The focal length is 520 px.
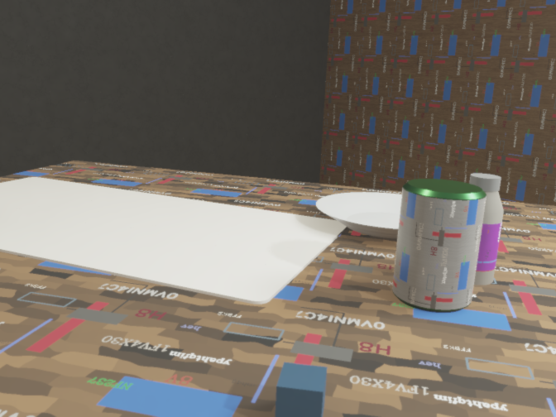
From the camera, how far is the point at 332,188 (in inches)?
38.54

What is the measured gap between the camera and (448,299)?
0.457m

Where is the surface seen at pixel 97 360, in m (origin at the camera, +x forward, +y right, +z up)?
(0.371, -0.125, -0.105)

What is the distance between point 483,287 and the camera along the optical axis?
52.7 centimetres

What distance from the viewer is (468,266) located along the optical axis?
1.494ft

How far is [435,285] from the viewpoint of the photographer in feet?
1.492

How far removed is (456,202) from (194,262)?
27.5 cm

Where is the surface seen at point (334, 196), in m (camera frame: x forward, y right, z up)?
(0.789, 0.086, 0.018)

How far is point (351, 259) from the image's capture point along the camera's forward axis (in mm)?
595

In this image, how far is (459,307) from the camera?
463 mm

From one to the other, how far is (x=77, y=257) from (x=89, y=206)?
22.0cm

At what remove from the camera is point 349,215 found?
2.489 feet

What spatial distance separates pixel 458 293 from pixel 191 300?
0.238 m

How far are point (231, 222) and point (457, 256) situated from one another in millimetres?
342

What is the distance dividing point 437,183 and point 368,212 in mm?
306

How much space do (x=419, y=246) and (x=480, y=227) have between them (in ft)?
0.188

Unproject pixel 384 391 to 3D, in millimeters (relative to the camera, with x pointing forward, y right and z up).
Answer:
(343, 70, -121)

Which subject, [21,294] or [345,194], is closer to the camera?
[21,294]

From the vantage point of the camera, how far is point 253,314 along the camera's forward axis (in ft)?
1.471
